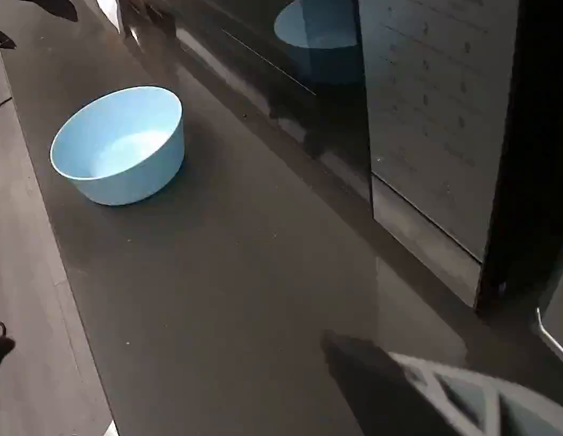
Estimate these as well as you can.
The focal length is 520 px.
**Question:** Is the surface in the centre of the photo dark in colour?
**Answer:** Yes, the surface is dark in colour.

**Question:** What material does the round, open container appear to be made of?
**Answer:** Plastic

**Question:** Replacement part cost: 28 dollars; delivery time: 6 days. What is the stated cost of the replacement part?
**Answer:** 28 dollars

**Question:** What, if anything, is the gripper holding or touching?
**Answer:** Nothing visible

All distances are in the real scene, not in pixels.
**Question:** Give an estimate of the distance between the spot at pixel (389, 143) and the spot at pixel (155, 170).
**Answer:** 19.4 centimetres.

